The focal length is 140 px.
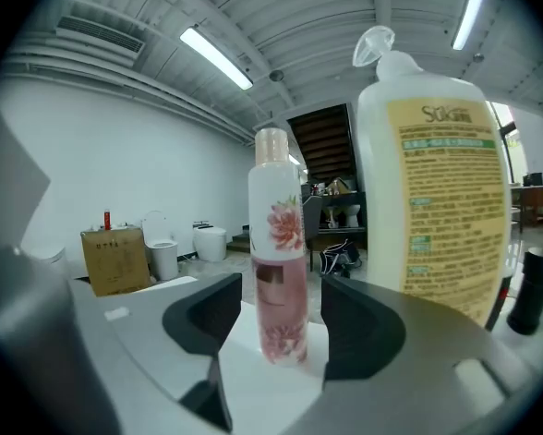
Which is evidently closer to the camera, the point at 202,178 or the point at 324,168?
the point at 202,178

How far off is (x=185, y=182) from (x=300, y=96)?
9.012 feet

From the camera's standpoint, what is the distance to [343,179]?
9.516 ft

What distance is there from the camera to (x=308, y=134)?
3094 millimetres

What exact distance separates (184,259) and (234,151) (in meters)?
2.65

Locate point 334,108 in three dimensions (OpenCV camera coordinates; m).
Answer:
(1.311, -2.300, 2.288)

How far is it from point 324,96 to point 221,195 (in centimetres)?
290.8

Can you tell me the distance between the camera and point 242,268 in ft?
5.86

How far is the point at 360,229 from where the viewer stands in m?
1.76

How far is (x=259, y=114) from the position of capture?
8.785ft

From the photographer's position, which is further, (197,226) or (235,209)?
(235,209)

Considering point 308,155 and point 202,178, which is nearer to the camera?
point 202,178

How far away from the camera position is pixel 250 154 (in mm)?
3766

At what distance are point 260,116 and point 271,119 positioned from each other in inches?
15.22

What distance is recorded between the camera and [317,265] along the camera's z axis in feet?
5.47

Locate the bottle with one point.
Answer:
[278,254]

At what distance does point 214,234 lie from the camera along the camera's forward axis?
2081 millimetres

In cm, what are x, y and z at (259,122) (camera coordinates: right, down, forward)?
(-30.6, -228.3, 294.8)
